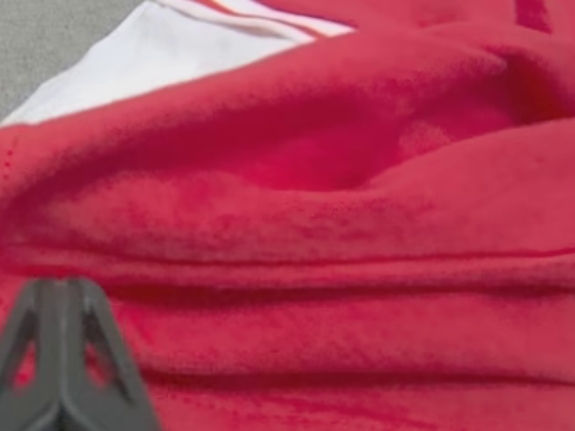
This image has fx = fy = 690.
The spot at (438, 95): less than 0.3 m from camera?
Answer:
yes
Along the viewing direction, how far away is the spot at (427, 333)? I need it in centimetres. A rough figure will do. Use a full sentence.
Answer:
Looking through the camera, the spot at (427, 333) is about 14 cm away.
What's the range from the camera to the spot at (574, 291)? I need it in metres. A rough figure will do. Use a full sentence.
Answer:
From the lens, the spot at (574, 291) is about 0.17 m away.
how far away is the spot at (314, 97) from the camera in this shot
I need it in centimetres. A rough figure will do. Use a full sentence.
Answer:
In camera coordinates, the spot at (314, 97) has a depth of 14 cm.
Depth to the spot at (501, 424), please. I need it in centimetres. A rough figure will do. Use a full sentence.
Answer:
The estimated depth of the spot at (501, 424) from the camera is 15 cm.
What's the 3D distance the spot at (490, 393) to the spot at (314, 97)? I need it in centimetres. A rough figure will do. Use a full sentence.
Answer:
The distance from the spot at (490, 393) to the spot at (314, 97) is 7 cm.
